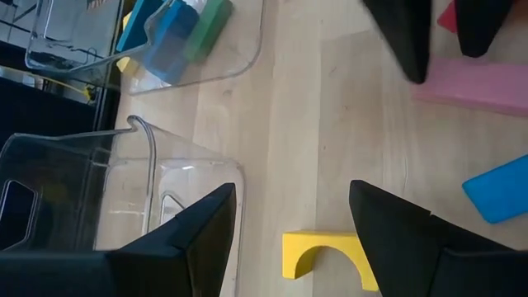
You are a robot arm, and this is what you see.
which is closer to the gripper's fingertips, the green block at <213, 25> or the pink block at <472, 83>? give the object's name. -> the pink block
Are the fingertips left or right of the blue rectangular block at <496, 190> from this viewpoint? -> left
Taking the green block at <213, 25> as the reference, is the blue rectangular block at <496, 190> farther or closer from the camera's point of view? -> closer
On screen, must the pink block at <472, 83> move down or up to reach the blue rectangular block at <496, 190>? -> down
